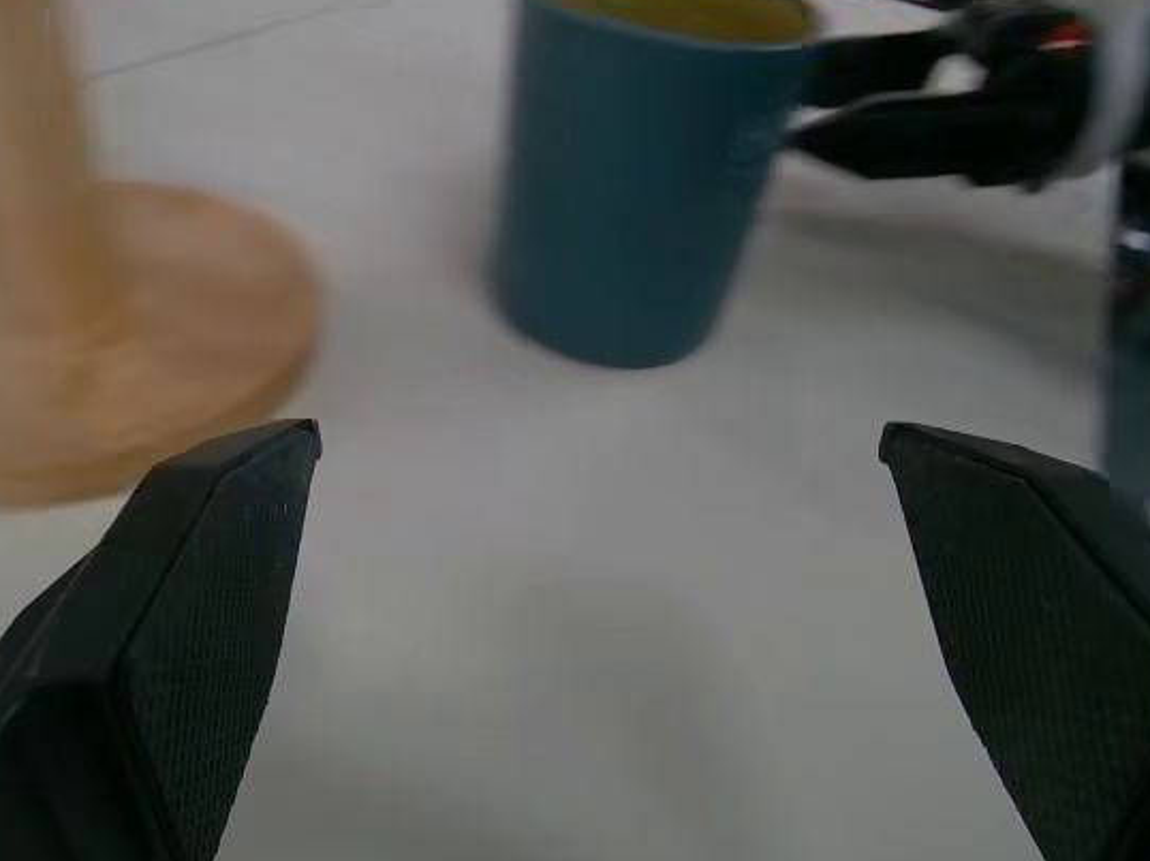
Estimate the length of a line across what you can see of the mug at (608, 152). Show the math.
Real size ≈ 6.6 cm
Endpoints: (508, 142), (768, 168)
Apparent size = sqrt((768 - 508)^2 + (168 - 142)^2) = 261 px
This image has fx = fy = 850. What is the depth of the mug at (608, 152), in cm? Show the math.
Depth = focal length * real size / apparent size = 850 * 6.6 / 261 = 21.5 cm
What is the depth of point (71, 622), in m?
0.061
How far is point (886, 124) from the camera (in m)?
0.264
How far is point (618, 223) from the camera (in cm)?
21.1
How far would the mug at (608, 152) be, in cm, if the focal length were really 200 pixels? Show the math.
Depth = focal length * real size / apparent size = 200 * 6.6 / 261 = 5.1 cm
